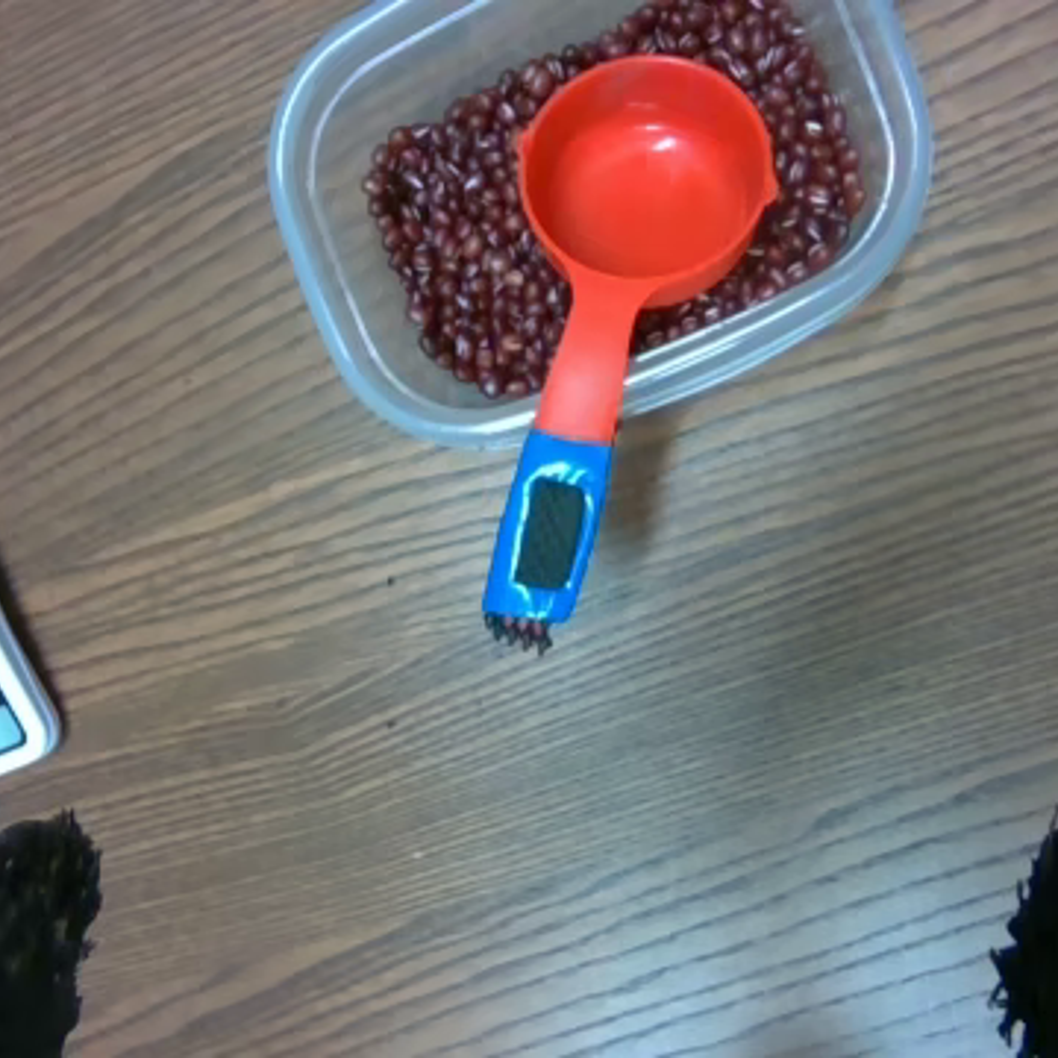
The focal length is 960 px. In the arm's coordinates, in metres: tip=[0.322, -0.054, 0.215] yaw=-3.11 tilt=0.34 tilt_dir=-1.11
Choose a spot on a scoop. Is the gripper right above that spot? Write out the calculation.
Scoop: at (645, 148)
Where the gripper would land: (673, 552)
Gap right in the image ≈ -0.008 m
Gap up in the image ≈ 0.119 m
Image right, in the arm's axes = (cos(yaw), sin(yaw)) = (cos(-3.11), sin(-3.11)) = (-1.000, -0.032)
Image up, in the arm's axes = (-sin(yaw), cos(yaw)) = (0.032, -1.000)
Move = gap right × image right + gap up × image up = -0.008 × (-1.000, -0.032) + 0.119 × (0.032, -1.000) = (0.012, -0.119) m
Goal = tip + move = (0.322, -0.054) + (0.012, -0.119) = (0.334, -0.173) m
Distance to move = √(0.012² + (-0.119)²) = 0.120 m
Lined up (within 0.02 m)? 0.120 ≥ 0.02, so no
